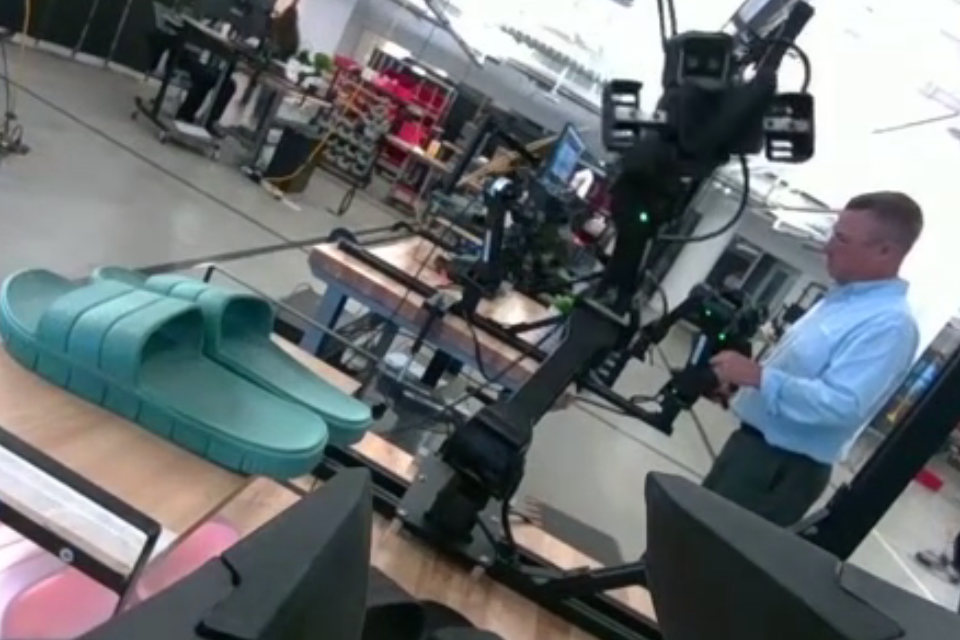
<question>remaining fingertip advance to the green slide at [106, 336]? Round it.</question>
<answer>14 in.</answer>
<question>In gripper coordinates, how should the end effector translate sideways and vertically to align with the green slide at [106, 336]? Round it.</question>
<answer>Left 10 in, then down 3 in.</answer>
